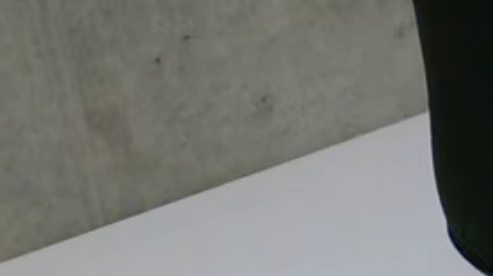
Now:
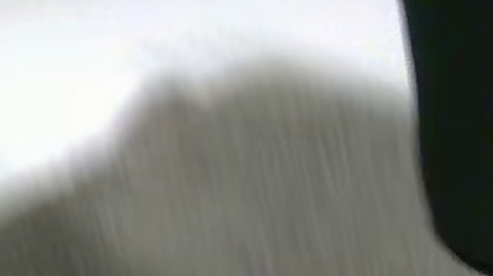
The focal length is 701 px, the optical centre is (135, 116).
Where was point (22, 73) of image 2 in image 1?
out of view
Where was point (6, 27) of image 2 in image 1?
out of view
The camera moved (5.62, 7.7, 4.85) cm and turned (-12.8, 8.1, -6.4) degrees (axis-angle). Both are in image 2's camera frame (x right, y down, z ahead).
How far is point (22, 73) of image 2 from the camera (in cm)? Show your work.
Match in image 1: out of view, so can't triangulate
Depth by eye ≈ 53.5 cm
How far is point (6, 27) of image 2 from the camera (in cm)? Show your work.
Match in image 1: out of view, so can't triangulate
Depth by eye ≈ 59.5 cm
